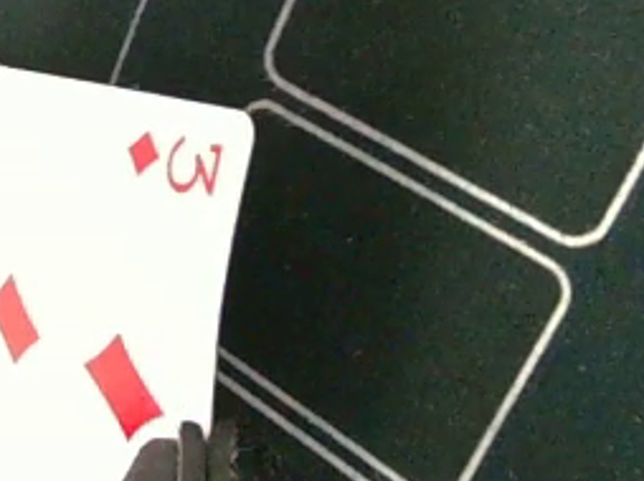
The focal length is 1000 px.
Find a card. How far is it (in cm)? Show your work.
Position in the image: (67, 206)
Opposite edges: (29, 472), (89, 84)
Span in pixels = sqrt((89 - 29)^2 + (472 - 84)^2) = 393 px
Physical span: about 4.9 cm
Distance = focal length * physical span / span in pixels = 1000 * 4.9 / 393 = 12.5 cm
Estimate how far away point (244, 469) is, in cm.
8.5
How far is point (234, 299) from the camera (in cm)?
13.0
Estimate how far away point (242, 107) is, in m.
0.128
